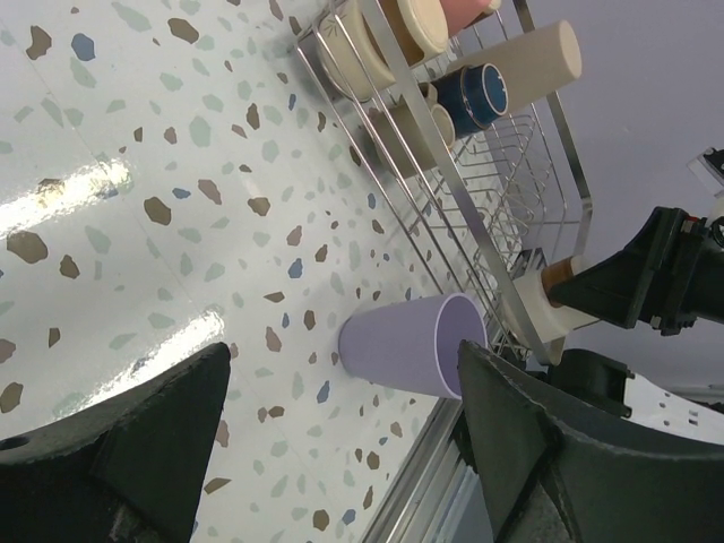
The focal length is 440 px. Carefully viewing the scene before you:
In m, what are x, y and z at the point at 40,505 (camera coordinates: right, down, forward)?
(-0.045, 0.032, 0.060)

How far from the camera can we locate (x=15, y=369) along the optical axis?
0.694ft

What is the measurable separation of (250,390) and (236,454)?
0.138ft

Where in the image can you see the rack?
(449,226)

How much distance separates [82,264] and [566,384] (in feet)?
1.479

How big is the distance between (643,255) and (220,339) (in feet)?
1.081

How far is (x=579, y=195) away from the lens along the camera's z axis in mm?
663

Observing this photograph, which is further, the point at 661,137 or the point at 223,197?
the point at 661,137

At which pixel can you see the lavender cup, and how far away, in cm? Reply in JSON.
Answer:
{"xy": [407, 341], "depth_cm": 31.8}

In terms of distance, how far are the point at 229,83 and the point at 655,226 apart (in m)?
0.343

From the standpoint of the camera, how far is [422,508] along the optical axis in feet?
1.432

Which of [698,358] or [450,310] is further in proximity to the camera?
[698,358]

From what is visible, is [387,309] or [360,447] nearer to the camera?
[387,309]

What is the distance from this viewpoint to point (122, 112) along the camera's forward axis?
26.2 centimetres

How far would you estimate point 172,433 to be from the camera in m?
0.102

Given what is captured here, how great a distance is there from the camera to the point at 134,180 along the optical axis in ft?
0.864

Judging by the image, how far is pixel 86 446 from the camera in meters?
0.071

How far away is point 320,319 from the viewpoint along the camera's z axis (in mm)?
365

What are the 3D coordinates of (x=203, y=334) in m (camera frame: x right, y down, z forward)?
(-0.108, 0.038, 0.286)
